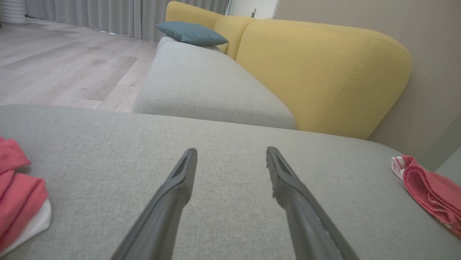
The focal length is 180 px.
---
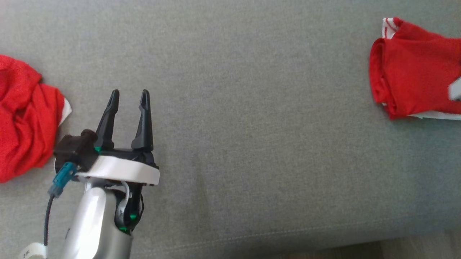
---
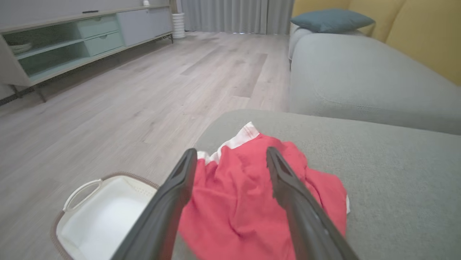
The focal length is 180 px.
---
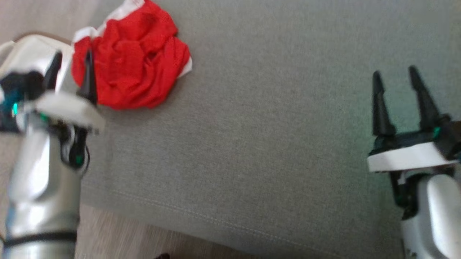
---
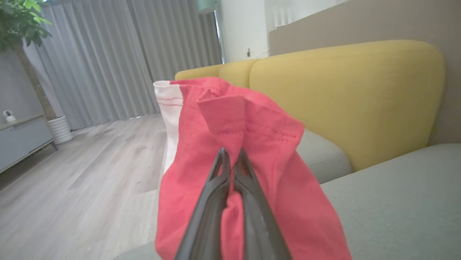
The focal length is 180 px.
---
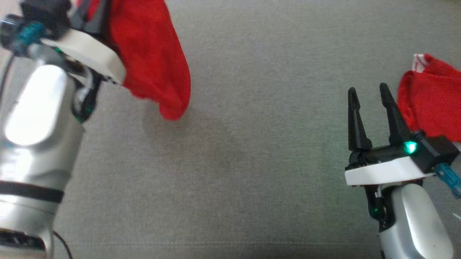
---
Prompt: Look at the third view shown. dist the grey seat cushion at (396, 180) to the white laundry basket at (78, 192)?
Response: 28.2 inches

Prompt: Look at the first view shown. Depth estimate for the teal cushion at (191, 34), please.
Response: 55.0 inches

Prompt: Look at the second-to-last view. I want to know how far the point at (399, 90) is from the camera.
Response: 19.9 inches

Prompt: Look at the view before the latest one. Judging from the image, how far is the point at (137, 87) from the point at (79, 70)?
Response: 38.0 inches

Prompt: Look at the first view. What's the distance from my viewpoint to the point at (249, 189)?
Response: 8.7 inches

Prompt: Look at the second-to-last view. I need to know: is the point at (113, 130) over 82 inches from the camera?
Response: yes

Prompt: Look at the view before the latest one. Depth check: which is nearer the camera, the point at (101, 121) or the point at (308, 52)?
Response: the point at (308, 52)

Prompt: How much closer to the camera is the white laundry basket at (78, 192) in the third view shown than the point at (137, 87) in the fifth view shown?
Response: 107.7 inches

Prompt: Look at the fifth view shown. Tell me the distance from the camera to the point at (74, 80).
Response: 115.7 inches

